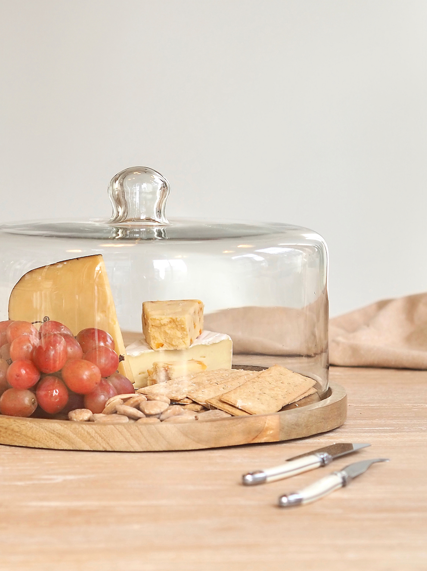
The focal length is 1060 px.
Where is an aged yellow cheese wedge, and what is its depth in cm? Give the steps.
Pixel: (70, 298)
Edge pixels: (22, 277), (118, 322)
Apparent span = √((118 − 22)² + (322 − 277)²) = 106 px
Physical span ≈ 7.3 cm
Distance from the camera = focal length × physical span / apparent span = 1060 × 7.3 / 106 = 73.0 cm
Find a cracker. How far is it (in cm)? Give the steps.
Pixel: (182, 385)
Edge pixels: (138, 391), (228, 372)
Apparent span = √((228 − 138)² + (391 − 372)²) = 92 px
Physical span ≈ 6.4 cm
Distance from the camera = focal length × physical span / apparent span = 1060 × 6.4 / 92 = 73.7 cm
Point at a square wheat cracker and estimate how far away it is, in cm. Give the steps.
Pixel: (269, 391)
Edge pixels: (223, 401), (312, 379)
Apparent span = √((312 − 223)² + (401 − 379)²) = 92 px
Physical span ≈ 6.5 cm
Distance from the camera = focal length × physical span / apparent span = 1060 × 6.5 / 92 = 74.9 cm
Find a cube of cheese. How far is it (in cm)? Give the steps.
Pixel: (172, 323)
Edge pixels: (142, 328), (203, 317)
Apparent span = √((203 − 142)² + (328 − 317)²) = 62 px
Physical span ≈ 4.3 cm
Distance from the camera = focal length × physical span / apparent span = 1060 × 4.3 / 62 = 73.5 cm
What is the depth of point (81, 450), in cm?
69.0
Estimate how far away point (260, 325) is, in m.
0.792
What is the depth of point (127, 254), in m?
0.733
